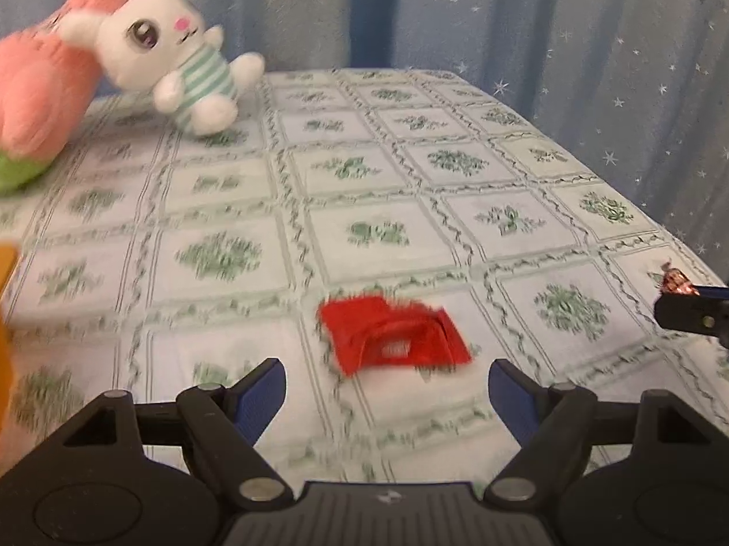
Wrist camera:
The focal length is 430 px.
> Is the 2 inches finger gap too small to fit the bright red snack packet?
No.
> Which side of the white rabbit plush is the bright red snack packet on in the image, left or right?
Right.
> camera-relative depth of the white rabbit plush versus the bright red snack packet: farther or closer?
Farther.
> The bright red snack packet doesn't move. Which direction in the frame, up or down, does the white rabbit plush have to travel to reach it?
Down.
